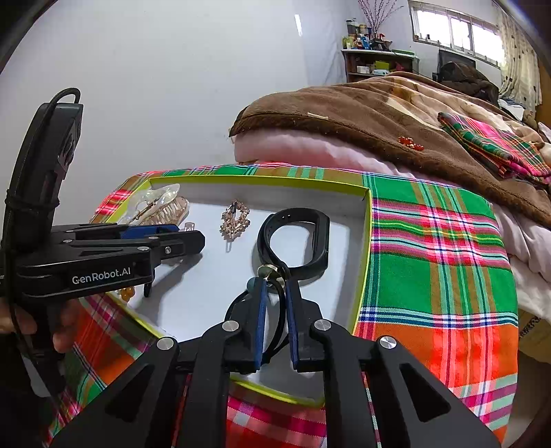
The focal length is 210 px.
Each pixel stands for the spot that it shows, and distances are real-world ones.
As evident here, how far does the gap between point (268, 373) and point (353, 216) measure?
0.133 meters

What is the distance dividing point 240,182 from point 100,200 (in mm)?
867

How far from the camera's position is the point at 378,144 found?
0.290 m

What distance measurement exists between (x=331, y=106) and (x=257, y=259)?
0.359 m

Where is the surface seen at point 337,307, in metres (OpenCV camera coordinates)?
(0.041, 0.049, 0.126)

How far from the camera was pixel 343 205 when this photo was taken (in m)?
0.167

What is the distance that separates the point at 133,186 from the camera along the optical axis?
0.327 metres

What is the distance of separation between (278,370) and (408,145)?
394 mm

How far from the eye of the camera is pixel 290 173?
9.24 inches

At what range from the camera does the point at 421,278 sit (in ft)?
0.406

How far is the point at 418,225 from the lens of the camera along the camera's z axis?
0.156m

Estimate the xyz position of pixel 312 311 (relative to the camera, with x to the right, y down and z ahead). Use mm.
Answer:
(17, 36, 88)

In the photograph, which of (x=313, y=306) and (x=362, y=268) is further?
(x=362, y=268)

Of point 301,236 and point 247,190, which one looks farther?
point 247,190

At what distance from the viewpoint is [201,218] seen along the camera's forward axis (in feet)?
0.703

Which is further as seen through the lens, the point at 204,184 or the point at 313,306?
the point at 204,184

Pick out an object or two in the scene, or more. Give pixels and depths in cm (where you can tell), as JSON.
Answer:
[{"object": "folded plaid cloth", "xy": [496, 145]}, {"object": "black wristband", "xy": [296, 238], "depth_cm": 17.1}, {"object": "black hair-tie cord", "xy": [283, 310]}, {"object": "cluttered shelf", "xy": [375, 62], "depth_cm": 140.4}]

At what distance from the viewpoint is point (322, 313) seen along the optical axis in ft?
0.412
